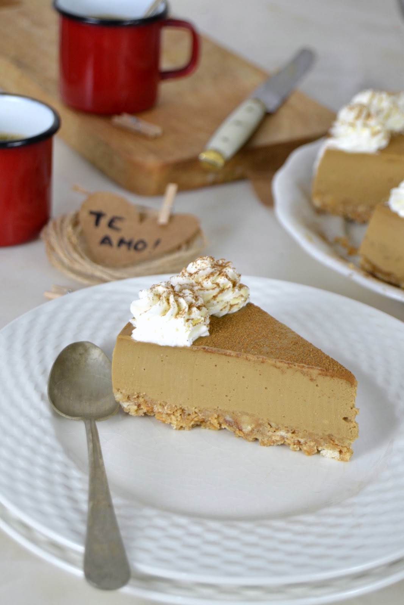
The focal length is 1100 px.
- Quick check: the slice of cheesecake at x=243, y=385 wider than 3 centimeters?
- Yes.
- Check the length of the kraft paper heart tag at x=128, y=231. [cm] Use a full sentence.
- Tip to tip, the kraft paper heart tag at x=128, y=231 measures about 6 centimeters.
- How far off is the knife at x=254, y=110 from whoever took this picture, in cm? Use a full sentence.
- The picture puts the knife at x=254, y=110 at a depth of 71 centimeters.
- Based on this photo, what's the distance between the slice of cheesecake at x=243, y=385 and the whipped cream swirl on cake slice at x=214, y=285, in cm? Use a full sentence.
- The Euclidean distance from the slice of cheesecake at x=243, y=385 to the whipped cream swirl on cake slice at x=214, y=285 measures 5 centimeters.
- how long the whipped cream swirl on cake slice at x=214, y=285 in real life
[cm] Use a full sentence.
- A ruler laid along the whipped cream swirl on cake slice at x=214, y=285 would read about 3 centimeters.
